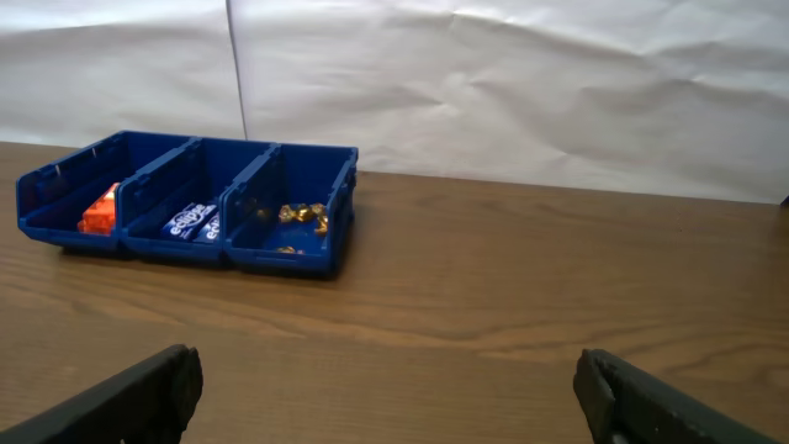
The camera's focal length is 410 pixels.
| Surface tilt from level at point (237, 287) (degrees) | 0 |
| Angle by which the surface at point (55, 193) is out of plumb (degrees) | 3 |
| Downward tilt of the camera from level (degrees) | 30 |
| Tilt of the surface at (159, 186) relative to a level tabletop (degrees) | 88 |
